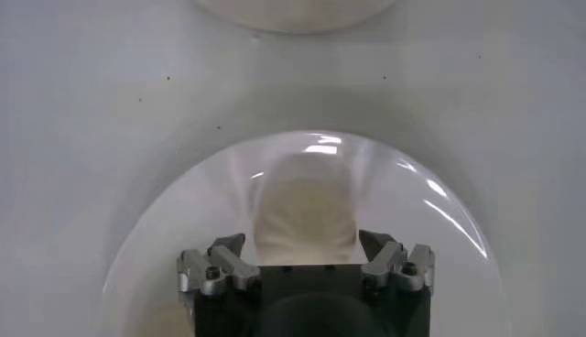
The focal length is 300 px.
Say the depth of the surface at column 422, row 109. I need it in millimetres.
280
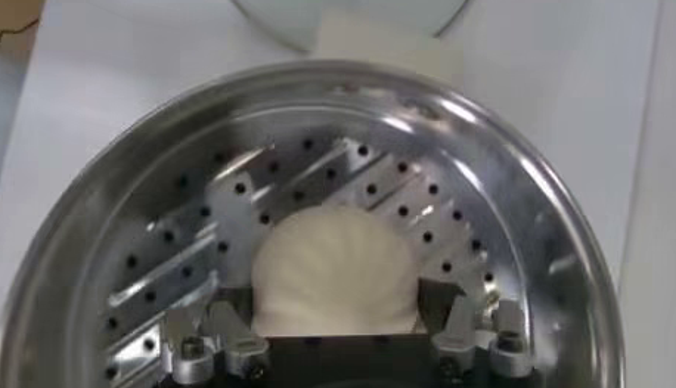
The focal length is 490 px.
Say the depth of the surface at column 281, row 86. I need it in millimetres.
251
